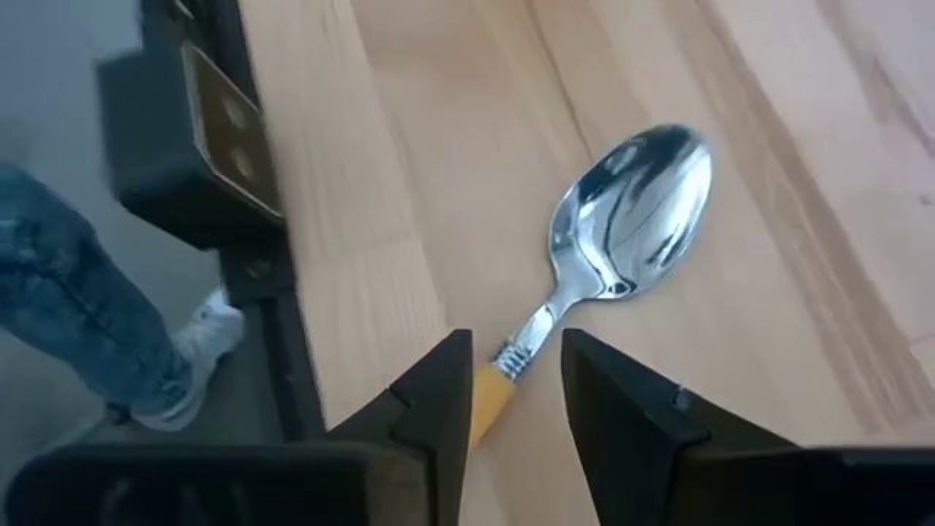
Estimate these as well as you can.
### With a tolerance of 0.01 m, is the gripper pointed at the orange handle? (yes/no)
no

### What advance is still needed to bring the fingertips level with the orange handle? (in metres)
The gripper's remaining advance to be level with the orange handle is 0.024 m.

